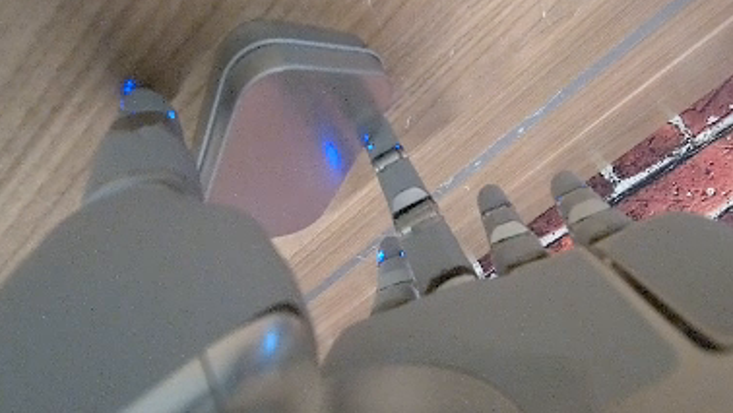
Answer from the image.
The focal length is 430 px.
The surface at (61, 0) — depth, in mm?
108 mm
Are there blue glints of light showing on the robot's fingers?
Yes, there are.
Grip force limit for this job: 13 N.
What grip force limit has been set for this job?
The grip force limit is set to 13 N.
Would you say the surface at (266, 103) is behind the surface at (510, 37), depth-wise, from the camera's view? True or false?
false
Work out how far the surface at (722, 113) is from the camera's viewpoint. Give it in mm.
434 mm
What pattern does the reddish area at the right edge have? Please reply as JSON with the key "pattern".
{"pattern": "brick with pale mortar lines"}
Tell me the distance from the camera to the spot seen at (280, 125). Give it in mm.
147 mm
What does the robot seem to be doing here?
It seems to be grasping or handling a shiny, rounded-corner metallic object over a wooden surface.
